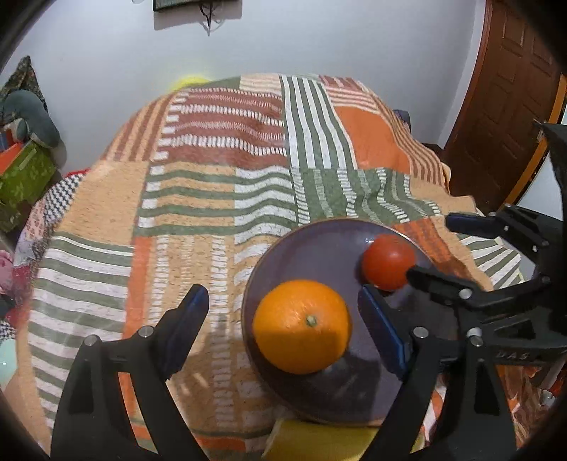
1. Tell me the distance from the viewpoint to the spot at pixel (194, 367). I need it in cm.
14.0 cm.
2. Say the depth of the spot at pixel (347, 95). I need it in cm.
41.8 cm.
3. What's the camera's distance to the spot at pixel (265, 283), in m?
0.174 m.
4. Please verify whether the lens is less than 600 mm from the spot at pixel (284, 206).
Yep.
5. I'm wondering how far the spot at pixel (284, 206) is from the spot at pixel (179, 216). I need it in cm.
11.9 cm.
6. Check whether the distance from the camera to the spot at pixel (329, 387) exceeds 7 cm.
Yep.
